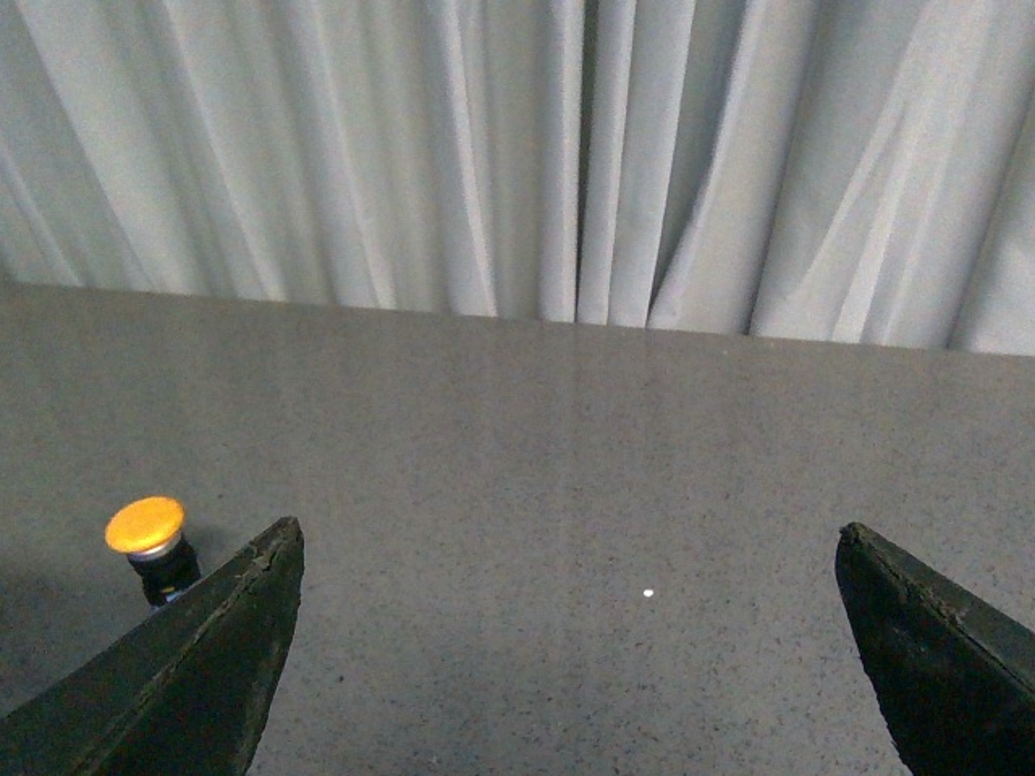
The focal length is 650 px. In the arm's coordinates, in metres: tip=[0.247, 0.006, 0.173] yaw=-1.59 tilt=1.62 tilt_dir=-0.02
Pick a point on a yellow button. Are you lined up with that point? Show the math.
Yellow button: pixel (146, 524)
Where the gripper would land, going straight down: below the image
Offset right in the image ≈ -0.211 m
Offset up in the image ≈ 0.193 m
Image right, in the arm's axes = (cos(yaw), sin(yaw)) = (cos(-1.59), sin(-1.59)) = (-0.019, -1.000)
Image up, in the arm's axes = (-sin(yaw), cos(yaw)) = (1.000, -0.019)
Move = offset right * image right + offset up * image up = -0.211 * (-0.019, -1.000) + 0.193 * (1.000, -0.019) = (0.197, 0.207) m
Goal = tip + move = (0.247, 0.006) + (0.197, 0.207) = (0.444, 0.213) m
Length of the move = sqrt(0.197^2 + 0.207^2) = 0.286 m
Lined up (within 0.02 m)? 0.286 >= 0.02, so no
